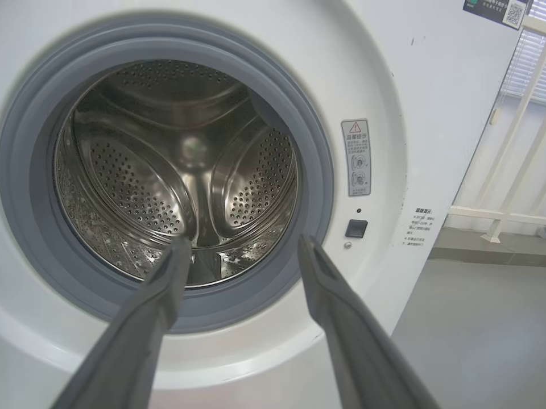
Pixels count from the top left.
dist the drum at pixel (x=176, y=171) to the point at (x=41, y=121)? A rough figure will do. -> About 37 centimeters
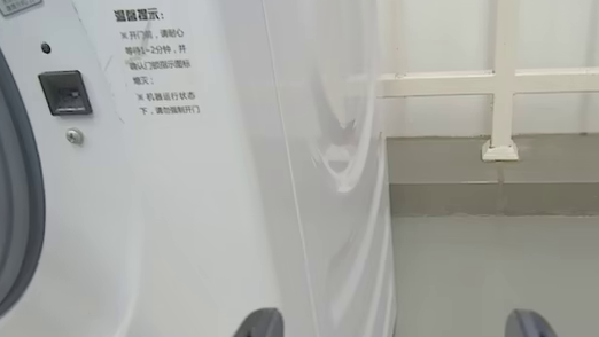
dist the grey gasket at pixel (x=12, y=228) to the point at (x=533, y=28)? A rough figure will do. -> About 101 centimeters
